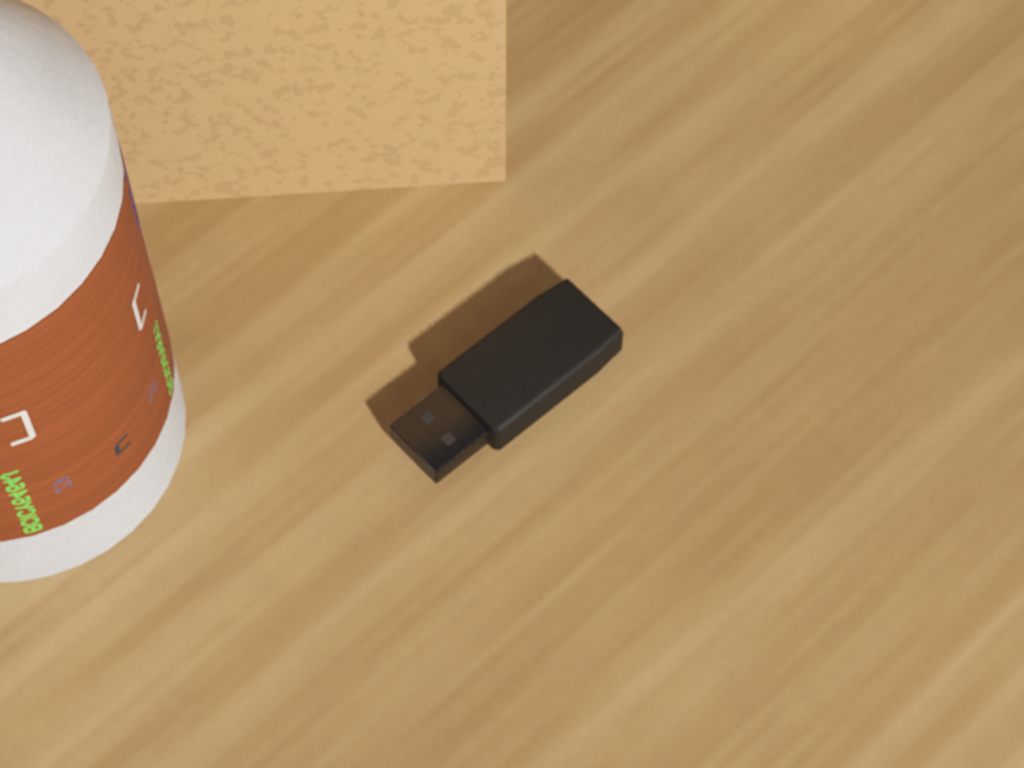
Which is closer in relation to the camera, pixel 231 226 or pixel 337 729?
pixel 337 729

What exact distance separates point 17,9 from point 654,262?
0.432 ft

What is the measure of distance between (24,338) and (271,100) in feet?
0.283

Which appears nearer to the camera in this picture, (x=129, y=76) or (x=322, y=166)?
(x=129, y=76)

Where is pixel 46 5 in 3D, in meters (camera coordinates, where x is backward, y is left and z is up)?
(-0.342, 0.073, 0.060)

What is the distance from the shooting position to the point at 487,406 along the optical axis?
361 mm

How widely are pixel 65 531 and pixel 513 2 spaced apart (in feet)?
0.454

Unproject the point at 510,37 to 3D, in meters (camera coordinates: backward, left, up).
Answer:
(-0.410, 0.000, 0.065)

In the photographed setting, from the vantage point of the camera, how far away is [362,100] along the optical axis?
0.370 meters

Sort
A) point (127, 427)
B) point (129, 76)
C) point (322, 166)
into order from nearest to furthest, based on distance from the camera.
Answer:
point (127, 427) → point (129, 76) → point (322, 166)

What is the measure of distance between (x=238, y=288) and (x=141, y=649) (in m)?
0.069

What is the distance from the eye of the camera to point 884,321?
379 millimetres

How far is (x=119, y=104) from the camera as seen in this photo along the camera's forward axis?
36.5cm

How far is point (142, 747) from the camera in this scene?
1.115ft

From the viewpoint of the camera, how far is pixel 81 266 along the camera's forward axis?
11.70 inches

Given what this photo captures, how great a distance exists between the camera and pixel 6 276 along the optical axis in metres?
0.285

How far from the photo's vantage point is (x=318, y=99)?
1.209 feet

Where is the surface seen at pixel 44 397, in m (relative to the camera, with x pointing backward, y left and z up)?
(-0.311, 0.067, -0.002)

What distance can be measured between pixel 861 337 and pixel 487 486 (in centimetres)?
7.1

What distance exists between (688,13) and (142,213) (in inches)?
4.33

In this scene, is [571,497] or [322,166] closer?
[571,497]

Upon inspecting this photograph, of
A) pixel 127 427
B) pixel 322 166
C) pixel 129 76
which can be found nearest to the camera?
pixel 127 427

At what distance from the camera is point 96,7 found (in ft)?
1.127
